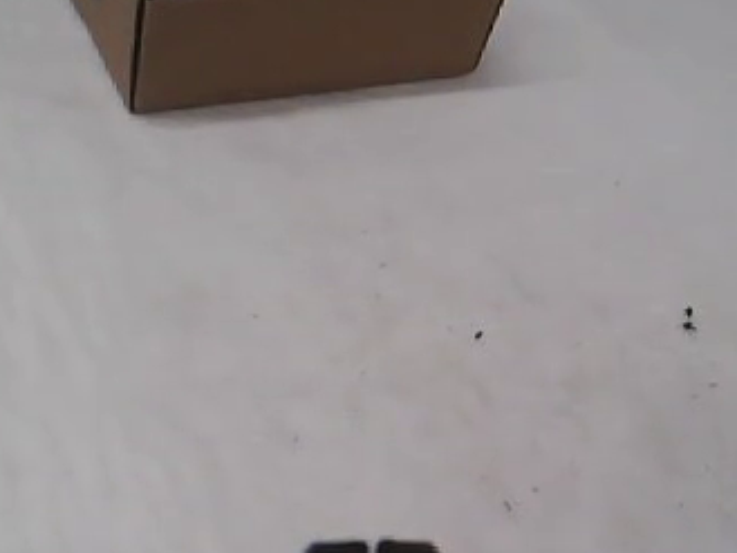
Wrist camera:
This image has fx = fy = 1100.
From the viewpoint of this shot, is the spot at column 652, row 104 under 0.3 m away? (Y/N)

N.

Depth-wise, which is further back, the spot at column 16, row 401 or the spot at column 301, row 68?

The spot at column 301, row 68 is further away.

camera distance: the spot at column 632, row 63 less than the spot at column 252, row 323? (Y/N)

N.

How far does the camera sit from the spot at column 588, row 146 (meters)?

The camera is 0.441 m from the spot at column 588, row 146.

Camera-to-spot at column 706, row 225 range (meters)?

I'd estimate 0.425 m.

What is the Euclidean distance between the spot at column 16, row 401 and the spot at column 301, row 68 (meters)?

Approximately 0.170 m.

